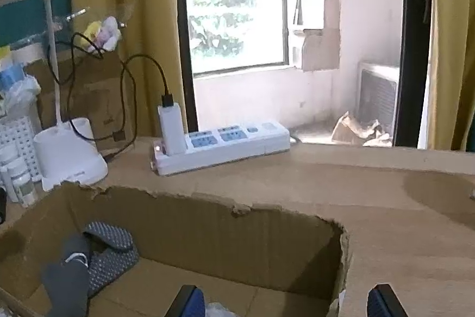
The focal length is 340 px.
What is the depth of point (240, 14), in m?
2.047
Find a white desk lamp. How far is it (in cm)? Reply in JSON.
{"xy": [65, 156], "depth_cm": 39.7}
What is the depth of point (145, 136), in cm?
55.0
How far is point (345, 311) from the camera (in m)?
0.228
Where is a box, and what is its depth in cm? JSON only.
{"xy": [276, 267], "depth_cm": 23.4}
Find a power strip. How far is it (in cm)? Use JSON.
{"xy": [228, 144], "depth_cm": 43.4}
